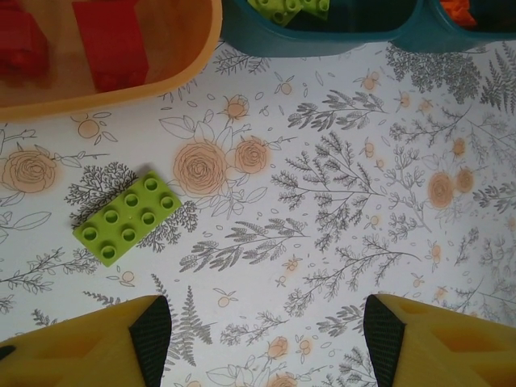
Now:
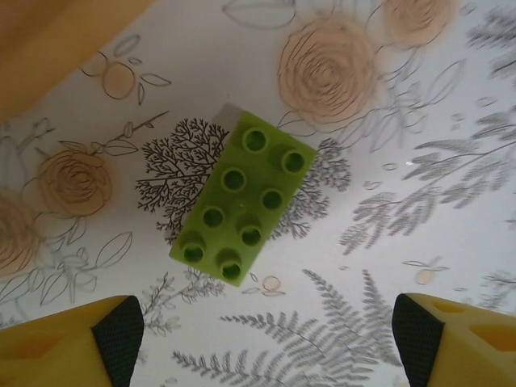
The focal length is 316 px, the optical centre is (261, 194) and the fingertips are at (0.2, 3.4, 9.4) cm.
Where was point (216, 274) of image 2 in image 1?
[97, 253]
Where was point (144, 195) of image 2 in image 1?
[71, 193]
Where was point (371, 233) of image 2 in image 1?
[199, 263]
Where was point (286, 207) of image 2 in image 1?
[155, 228]
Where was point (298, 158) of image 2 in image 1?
[170, 202]
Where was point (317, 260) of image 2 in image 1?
[162, 270]
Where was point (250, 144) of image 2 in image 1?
[148, 185]
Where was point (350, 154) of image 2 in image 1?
[200, 213]
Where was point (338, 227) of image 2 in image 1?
[181, 253]
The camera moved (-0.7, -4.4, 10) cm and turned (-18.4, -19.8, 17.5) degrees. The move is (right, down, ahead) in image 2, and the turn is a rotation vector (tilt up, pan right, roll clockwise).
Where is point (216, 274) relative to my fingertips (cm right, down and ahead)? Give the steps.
Same point in image 1: (97, 253)
Lens distortion: small
With the camera's turn undone = (97, 253) rotated by (18.4, 19.8, -17.5) degrees = (227, 176)
Shift in y = 176 - 274 = -98 px
Pixels from centre = 176 - 194 = -18 px
Depth = (focal length * move down - pixels from centre * move ahead) / shift = (316 * (-4.4) - (-18) * 10) / (-98) = (-1390.4 - (-180)) / (-98) = -1210.4 / (-98) = 12.4 cm
Right of the camera = (x - centre x) * depth / focal length = (216 - 261) * 12.4 / 316 = -1.8 cm
Down from the camera = (y - centre y) * depth / focal length = (274 - 194) * 12.4 / 316 = 3.1 cm
From the fingertips = (right, down, depth) - fingertips = (-1.8, 3.1, 12.4) - (0.2, 3.4, 9.4) = (-2.0, -0.3, 3.0) cm
Would the fingertips close on that exact spot? no
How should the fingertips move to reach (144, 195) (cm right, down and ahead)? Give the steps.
Same point in image 1: (71, 193)
Lens distortion: small
With the camera's turn undone = (71, 193) rotated by (18.4, 19.8, -17.5) degrees = (187, 133)
Shift in y = 133 - 195 = -62 px
Pixels from centre = 133 - 194 = -61 px
Depth = (focal length * move down - pixels from centre * move ahead) / shift = (316 * (-4.4) - (-61) * 10) / (-62) = (-1390.4 - (-610)) / (-62) = -780.4 / (-62) = 12.6 cm
Right of the camera = (x - centre x) * depth / focal length = (144 - 261) * 12.6 / 316 = -4.7 cm
Down from the camera = (y - centre y) * depth / focal length = (195 - 194) * 12.6 / 316 = 0.0 cm
From the fingertips = (right, down, depth) - fingertips = (-4.7, 0.0, 12.6) - (0.2, 3.4, 9.4) = (-4.9, -3.4, 3.2) cm
Would the fingertips close on that exact spot? no
